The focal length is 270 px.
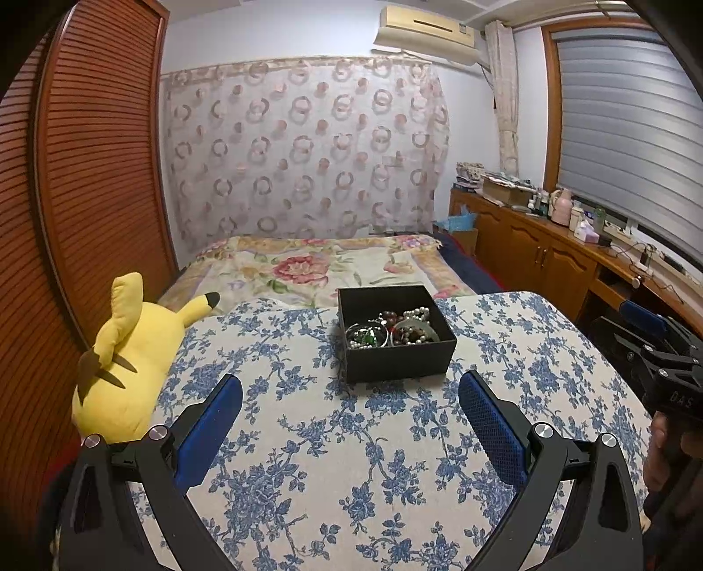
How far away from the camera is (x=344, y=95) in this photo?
5.438 ft

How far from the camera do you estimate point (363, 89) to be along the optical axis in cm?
164.4

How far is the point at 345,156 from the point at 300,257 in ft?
3.645

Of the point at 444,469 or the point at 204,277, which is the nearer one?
the point at 444,469

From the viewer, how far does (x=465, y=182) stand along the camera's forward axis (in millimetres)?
2060

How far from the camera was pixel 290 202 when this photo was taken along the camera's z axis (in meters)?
2.027

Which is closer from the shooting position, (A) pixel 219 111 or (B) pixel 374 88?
(A) pixel 219 111

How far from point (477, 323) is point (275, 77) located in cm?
216.6

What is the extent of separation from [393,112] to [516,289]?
163.0 centimetres

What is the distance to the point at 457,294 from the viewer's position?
3.323 ft

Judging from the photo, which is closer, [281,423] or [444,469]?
[444,469]

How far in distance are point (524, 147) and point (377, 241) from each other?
1573 mm

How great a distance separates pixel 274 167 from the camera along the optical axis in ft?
6.091

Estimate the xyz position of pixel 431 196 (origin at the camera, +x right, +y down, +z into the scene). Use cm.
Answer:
(69.2, -88.4, 215.8)

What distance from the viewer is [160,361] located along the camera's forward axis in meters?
0.488

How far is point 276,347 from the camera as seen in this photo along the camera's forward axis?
36.3 cm

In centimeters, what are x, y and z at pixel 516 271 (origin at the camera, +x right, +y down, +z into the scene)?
(109.2, -18.0, 154.0)

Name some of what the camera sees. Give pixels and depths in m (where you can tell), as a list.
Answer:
- cluttered wooden cabinet (554,249): 1.210 m
- blue-flowered table (308,461): 0.223 m
- wooden wardrobe (88,198)
- floral cover (317,268): 1.226 m
- black open box (398,356): 0.292 m
- yellow plush toy (128,356): 0.429 m
